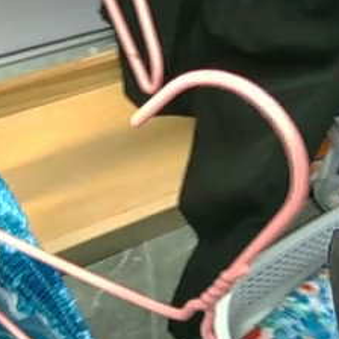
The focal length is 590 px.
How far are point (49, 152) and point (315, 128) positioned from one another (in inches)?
15.01

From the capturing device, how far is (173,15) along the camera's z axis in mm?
607

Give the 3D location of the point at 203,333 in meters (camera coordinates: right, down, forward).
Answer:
(0.032, 0.153, 0.550)

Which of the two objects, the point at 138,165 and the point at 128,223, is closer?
the point at 128,223

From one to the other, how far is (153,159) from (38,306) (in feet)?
1.359

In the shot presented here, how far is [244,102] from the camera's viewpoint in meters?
0.533

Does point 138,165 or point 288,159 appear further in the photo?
point 138,165

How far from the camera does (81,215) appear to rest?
660 mm

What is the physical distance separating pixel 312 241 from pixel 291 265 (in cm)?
3.3

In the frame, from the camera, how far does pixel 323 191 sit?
0.667 metres

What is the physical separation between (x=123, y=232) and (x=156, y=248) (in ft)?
0.171

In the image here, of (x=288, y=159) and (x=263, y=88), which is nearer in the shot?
(x=288, y=159)

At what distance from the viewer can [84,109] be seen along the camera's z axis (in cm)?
74.6

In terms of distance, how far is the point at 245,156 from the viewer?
1.621ft

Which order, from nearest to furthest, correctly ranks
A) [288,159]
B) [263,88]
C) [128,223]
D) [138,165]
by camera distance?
[288,159], [263,88], [128,223], [138,165]

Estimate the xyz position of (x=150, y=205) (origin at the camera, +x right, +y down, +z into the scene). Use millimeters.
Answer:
(-20, 37, 625)

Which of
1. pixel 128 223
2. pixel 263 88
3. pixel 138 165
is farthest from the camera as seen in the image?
pixel 138 165

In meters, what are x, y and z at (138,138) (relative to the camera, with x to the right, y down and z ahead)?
(-0.038, -0.038, 0.729)

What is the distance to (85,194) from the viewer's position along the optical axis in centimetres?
67.7

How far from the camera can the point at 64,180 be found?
684 millimetres

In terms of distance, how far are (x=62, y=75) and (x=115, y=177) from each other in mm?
145

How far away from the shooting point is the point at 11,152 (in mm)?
699

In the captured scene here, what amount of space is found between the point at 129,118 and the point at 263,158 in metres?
0.322
